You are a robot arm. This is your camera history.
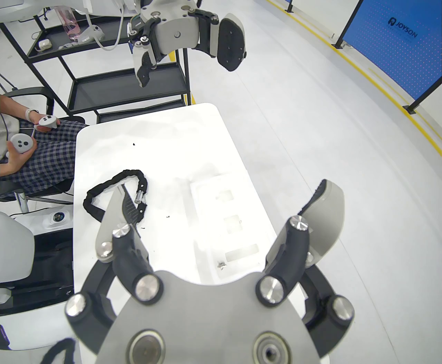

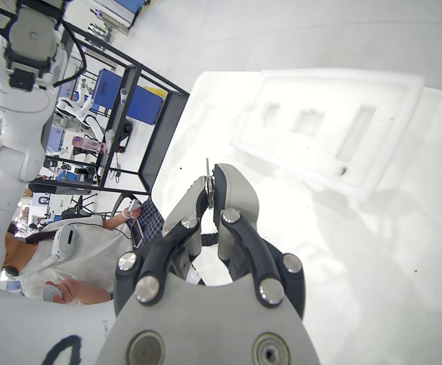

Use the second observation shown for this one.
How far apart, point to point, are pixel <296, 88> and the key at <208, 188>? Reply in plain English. The distance is about 34.6 centimetres.
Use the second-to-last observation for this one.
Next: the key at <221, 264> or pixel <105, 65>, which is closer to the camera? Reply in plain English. It looks like the key at <221, 264> is nearer.
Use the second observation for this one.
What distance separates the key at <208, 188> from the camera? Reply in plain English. The key at <208, 188> sits about 11.5 centimetres away.
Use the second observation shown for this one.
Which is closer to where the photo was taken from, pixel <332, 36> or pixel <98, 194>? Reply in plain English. Pretty sure it's pixel <332, 36>.
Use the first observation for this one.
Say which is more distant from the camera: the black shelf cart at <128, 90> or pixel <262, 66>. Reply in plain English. I'd go with pixel <262, 66>.
